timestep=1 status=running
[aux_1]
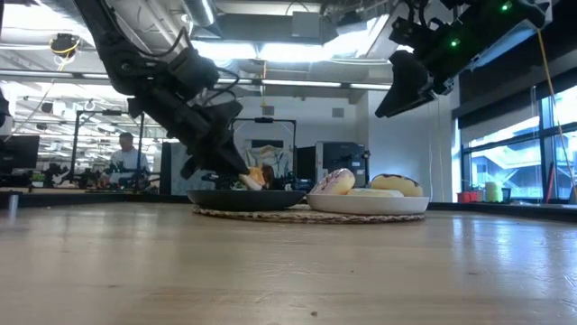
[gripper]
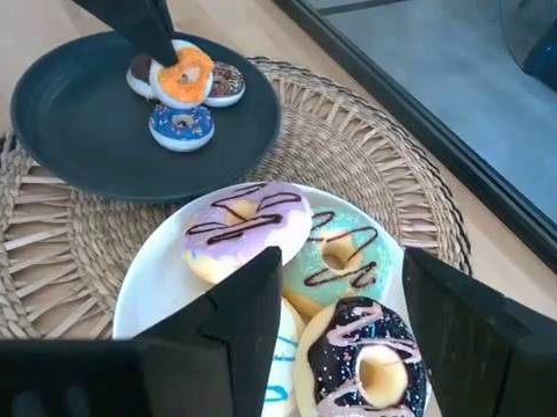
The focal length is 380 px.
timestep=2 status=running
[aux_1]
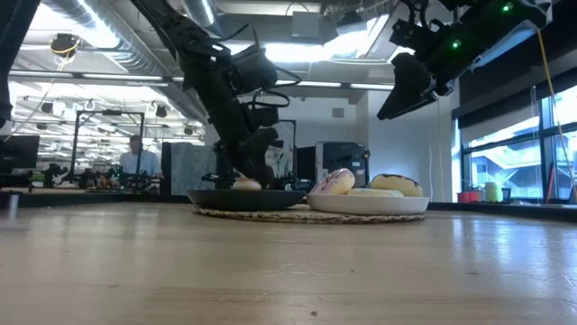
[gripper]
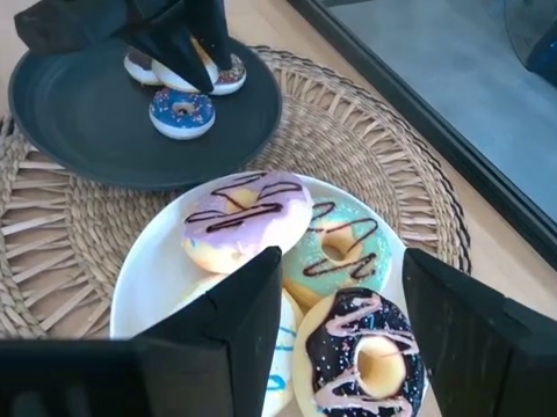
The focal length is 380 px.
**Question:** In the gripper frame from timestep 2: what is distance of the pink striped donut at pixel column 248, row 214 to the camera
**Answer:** I'd say 8.4 in.

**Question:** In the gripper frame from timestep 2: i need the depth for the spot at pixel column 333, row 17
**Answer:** Estimated at 17.5 in.

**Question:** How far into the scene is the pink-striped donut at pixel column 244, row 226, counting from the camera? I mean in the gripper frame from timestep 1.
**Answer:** About 8.5 in from the camera.

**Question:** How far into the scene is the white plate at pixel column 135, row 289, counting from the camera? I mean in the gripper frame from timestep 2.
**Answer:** Its depth is about 8.6 in.

